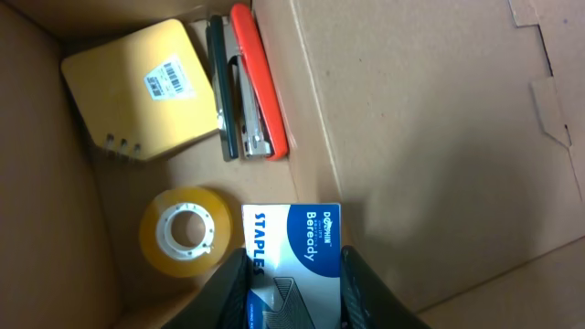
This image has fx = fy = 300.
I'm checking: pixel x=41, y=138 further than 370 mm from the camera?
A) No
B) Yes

A)

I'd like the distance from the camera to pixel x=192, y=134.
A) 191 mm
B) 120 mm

A)

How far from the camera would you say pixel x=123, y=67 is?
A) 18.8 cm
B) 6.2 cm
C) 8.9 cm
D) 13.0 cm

A)

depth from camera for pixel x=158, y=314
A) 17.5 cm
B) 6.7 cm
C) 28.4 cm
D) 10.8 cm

A)

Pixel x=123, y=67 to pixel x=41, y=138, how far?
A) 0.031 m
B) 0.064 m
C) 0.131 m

B)

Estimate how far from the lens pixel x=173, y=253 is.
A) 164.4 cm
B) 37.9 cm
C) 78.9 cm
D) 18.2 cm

D)

